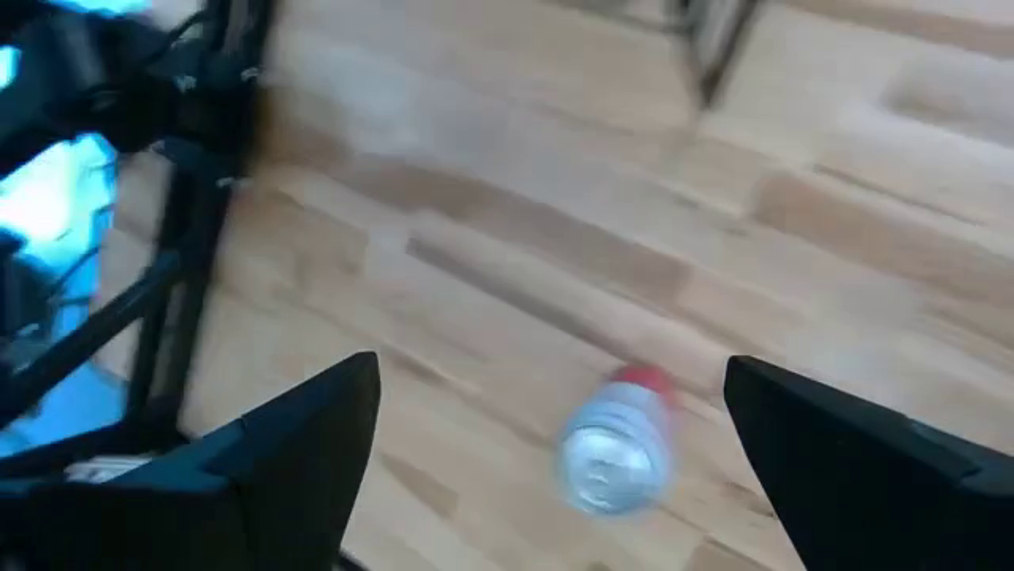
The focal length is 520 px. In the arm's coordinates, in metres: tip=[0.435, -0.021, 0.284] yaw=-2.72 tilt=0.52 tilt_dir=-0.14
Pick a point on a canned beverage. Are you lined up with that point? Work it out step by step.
Canned beverage: at (613, 462)
Spot straight below the gripper: (708, 277)
Offset right in the image ≈ -0.033 m
Offset up in the image ≈ -0.093 m
Image right, in the arm's axes = (cos(yaw), sin(yaw)) = (cos(-2.72), sin(-2.72)) = (-0.912, -0.409)
Image up, in the arm's axes = (-sin(yaw), cos(yaw)) = (0.409, -0.912)
Move = offset right × image right + offset up × image up = -0.033 × (-0.912, -0.409) + (-0.093) × (0.409, -0.912) = (-0.008, 0.098) m
New position = tip + move = (0.435, -0.021) + (-0.008, 0.098) = (0.427, 0.077) m
Length of the move = √((-0.008)² + 0.098²) = 0.098 m
Lined up (within 0.02 m)? 0.098 ≥ 0.02, so no
